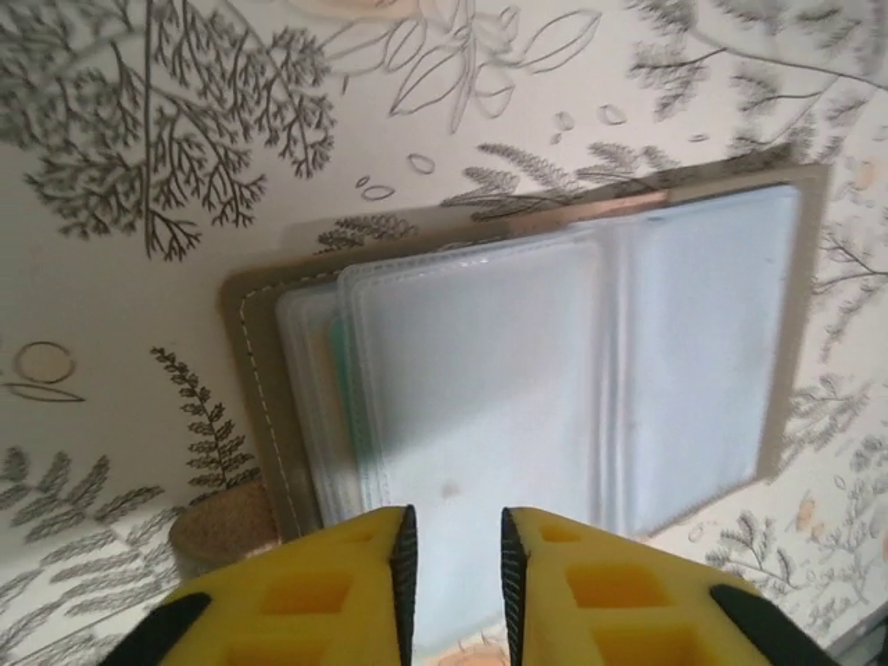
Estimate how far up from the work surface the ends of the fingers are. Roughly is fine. 31 mm.
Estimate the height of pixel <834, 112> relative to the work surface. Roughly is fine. 0 mm.
